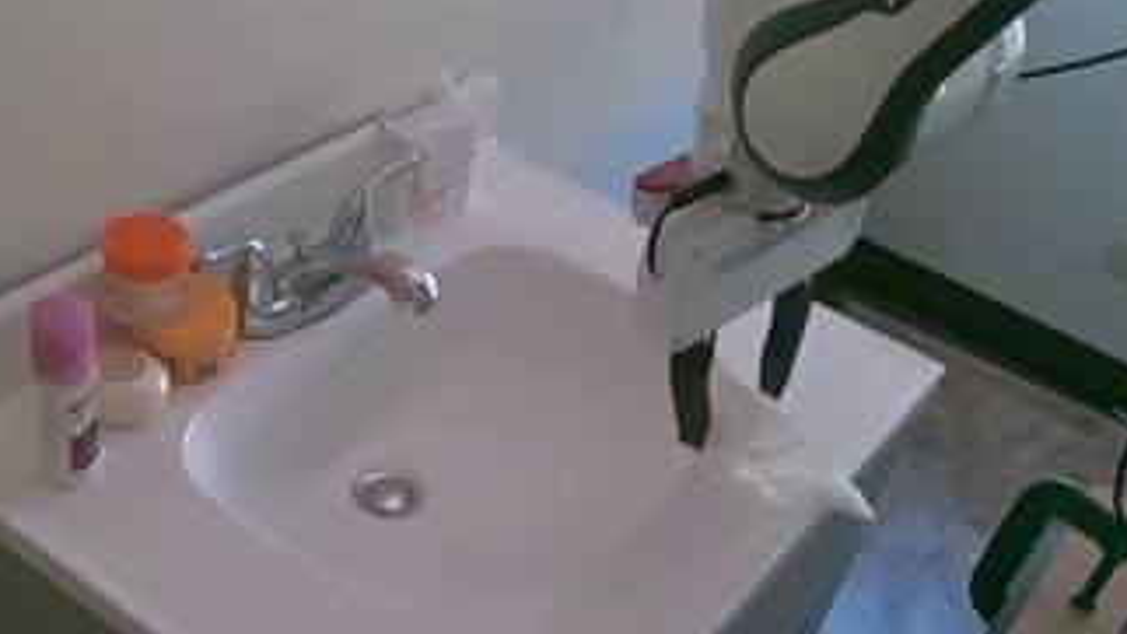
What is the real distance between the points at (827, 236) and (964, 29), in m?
0.293
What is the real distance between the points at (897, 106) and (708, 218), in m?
0.177
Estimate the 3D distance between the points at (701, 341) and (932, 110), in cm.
23.2
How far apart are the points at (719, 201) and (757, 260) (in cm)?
5.4
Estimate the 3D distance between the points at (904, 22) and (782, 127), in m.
0.075
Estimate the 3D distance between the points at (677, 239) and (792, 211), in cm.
8.6
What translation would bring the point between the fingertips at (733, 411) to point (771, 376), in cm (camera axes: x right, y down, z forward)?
3.0, -2.6, 1.3
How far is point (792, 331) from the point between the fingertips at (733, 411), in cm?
6.8
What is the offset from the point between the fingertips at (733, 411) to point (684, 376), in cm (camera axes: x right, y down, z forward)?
-4.5, -1.9, -6.0
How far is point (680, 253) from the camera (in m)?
0.810
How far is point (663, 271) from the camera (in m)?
0.821
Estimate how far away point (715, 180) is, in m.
0.823
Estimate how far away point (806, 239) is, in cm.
89.5
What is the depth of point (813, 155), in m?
0.681
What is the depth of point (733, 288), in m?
0.858
